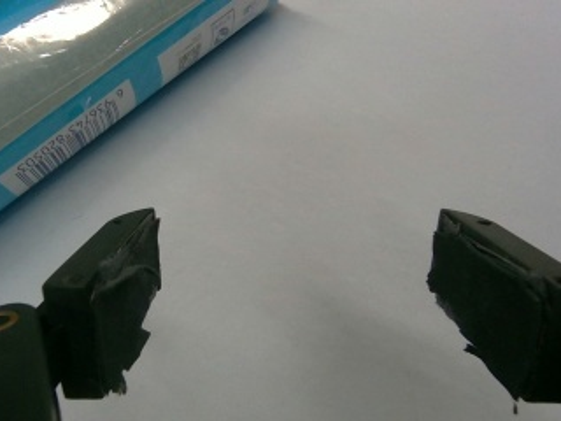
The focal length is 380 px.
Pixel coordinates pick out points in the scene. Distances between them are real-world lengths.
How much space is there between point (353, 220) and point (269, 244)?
36 millimetres

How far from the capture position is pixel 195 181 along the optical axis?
0.533 ft

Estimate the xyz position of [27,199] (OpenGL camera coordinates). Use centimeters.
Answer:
(-10.8, 0.5, -15.6)

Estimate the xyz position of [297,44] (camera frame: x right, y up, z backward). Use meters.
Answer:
(0.009, 0.090, -0.208)

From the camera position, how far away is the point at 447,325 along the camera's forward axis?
13.7cm

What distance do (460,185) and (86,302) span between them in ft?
0.50

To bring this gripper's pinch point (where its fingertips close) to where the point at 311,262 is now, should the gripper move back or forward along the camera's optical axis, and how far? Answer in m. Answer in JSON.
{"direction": "forward", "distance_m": 0.033}

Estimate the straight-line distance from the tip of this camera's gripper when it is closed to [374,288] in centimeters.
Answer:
4.8

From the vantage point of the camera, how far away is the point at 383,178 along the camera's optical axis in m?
0.17

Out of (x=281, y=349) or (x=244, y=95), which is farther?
(x=244, y=95)

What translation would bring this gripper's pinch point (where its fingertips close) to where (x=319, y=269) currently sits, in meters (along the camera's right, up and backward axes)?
(0.011, -0.016, -0.032)

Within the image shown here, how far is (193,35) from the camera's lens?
16.8 cm

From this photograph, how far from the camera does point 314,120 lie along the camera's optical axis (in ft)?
0.60

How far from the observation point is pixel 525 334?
69 mm

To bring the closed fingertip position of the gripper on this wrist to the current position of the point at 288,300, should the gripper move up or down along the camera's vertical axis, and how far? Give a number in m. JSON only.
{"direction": "down", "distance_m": 0.026}

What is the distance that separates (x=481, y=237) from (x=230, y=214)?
97 millimetres

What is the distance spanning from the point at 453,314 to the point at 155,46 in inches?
5.68

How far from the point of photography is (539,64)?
207 millimetres

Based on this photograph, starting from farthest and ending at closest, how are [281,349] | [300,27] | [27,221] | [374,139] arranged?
[300,27], [374,139], [27,221], [281,349]

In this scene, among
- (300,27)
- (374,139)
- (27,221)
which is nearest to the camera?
(27,221)

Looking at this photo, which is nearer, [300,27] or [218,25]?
[218,25]

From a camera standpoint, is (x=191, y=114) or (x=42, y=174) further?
(x=191, y=114)

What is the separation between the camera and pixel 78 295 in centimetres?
5.9

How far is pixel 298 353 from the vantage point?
5.10 inches

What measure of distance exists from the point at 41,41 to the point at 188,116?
0.07 meters

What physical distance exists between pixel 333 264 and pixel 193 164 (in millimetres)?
74

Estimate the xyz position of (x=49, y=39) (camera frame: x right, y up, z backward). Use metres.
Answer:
(-0.080, 0.059, -0.128)
